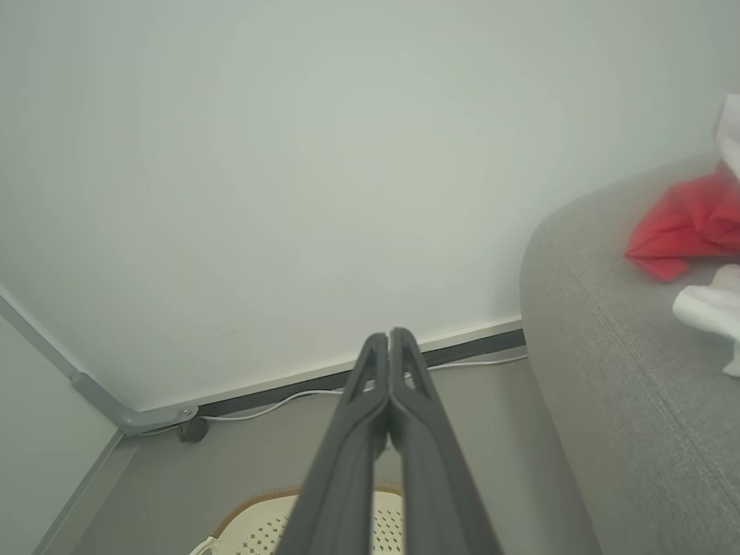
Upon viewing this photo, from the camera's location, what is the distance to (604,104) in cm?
50.0

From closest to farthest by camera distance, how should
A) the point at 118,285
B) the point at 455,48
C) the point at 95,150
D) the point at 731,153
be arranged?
the point at 731,153, the point at 455,48, the point at 95,150, the point at 118,285

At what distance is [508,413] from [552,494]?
14.4 centimetres

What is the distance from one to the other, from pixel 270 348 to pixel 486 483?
47.5cm

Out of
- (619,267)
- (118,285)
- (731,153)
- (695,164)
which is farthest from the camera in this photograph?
(118,285)

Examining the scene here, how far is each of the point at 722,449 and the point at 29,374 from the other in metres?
1.003

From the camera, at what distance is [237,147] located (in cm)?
56.5

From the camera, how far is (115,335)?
78.5 cm

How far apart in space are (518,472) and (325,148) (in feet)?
1.786

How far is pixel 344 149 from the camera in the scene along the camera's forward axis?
1.831ft

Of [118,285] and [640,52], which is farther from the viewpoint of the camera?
[118,285]

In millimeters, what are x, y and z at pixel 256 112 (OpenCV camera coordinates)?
(-161, -232, 538)

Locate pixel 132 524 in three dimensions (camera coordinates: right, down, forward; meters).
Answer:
(-0.453, 0.471, 0.719)

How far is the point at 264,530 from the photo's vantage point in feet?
1.596

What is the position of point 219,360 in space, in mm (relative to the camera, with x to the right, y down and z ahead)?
(-321, 177, 816)

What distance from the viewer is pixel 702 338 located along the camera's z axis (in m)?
0.220

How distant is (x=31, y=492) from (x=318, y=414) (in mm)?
534

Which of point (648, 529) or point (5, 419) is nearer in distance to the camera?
point (648, 529)

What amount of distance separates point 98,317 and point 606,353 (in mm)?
863

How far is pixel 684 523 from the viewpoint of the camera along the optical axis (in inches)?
7.36

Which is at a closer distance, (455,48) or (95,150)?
(455,48)

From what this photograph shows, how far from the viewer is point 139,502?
2.493 feet

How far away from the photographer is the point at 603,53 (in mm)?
466
